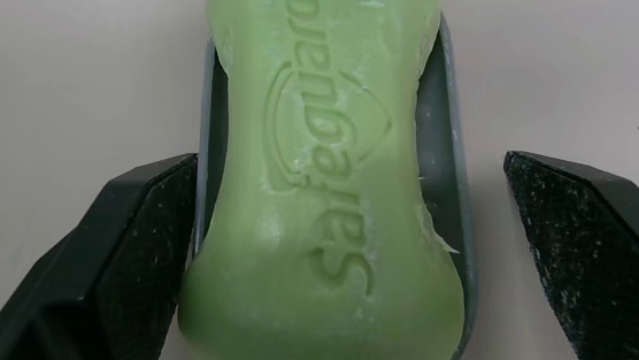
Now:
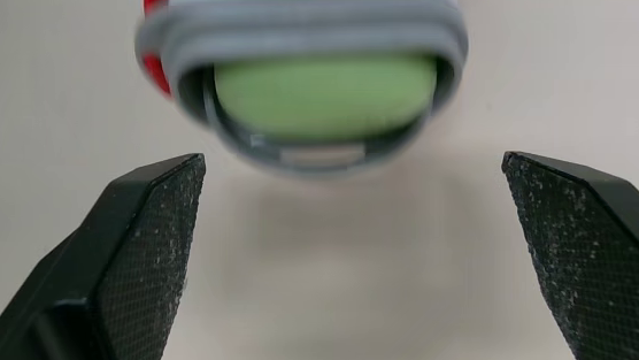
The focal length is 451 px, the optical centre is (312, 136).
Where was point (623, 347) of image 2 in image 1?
on the gripper
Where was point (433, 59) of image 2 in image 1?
moved
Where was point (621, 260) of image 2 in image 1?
on the gripper
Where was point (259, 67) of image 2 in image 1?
moved
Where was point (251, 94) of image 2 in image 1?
moved
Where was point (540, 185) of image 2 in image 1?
on the gripper
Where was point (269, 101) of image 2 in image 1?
moved
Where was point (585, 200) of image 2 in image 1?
on the gripper
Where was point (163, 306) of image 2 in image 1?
on the gripper
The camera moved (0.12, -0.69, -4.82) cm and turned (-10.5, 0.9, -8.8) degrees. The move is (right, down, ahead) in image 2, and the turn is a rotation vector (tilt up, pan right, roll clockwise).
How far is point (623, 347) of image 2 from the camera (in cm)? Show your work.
Same point in image 1: it moves with the camera, so can't triangulate
Estimated depth ≈ 6.4 cm
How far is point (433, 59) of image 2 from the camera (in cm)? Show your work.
Same point in image 1: it moved, so can't triangulate
Estimated depth ≈ 9.1 cm
